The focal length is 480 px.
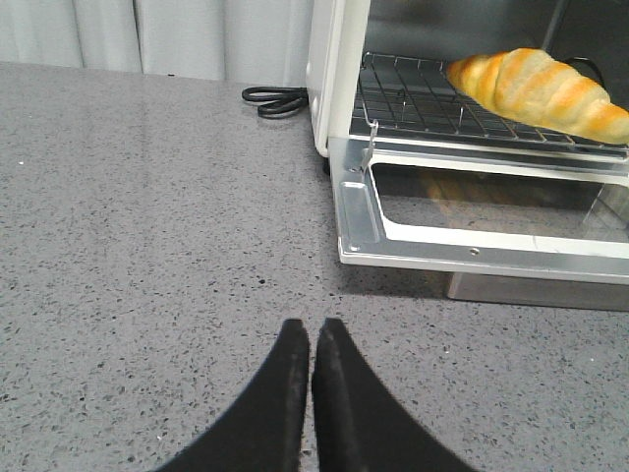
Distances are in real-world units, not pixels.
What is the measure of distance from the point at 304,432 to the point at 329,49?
336 millimetres

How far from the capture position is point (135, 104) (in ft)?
1.782

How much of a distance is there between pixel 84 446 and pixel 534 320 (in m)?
0.259

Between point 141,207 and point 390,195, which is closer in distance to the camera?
point 141,207

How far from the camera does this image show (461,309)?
30.9 centimetres

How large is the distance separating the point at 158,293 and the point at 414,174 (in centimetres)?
27.1

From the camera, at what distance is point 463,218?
40.7 centimetres

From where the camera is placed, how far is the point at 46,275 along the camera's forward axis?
0.294 metres

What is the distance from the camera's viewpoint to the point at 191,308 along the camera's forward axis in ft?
0.929

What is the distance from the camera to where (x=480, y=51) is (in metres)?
0.569

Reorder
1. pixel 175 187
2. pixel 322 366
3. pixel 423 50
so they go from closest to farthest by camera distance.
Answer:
pixel 322 366 → pixel 175 187 → pixel 423 50

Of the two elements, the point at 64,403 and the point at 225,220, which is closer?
the point at 64,403

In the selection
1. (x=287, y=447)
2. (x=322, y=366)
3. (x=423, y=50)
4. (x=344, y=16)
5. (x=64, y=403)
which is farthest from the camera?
(x=423, y=50)

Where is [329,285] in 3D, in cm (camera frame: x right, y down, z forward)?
(0.9, 4.5, 31.4)

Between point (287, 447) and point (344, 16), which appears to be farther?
point (344, 16)

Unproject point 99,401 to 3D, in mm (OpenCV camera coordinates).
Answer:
(-100, 86, 226)

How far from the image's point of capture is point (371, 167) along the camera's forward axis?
39.2 centimetres

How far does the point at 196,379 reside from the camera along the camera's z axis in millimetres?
242

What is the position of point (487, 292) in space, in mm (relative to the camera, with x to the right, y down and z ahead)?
(110, 48, 310)

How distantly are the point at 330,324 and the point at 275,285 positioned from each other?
0.202 meters

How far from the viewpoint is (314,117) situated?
0.441m

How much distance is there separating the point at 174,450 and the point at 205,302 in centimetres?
9.3

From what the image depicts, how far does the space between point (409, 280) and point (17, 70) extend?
0.550 m
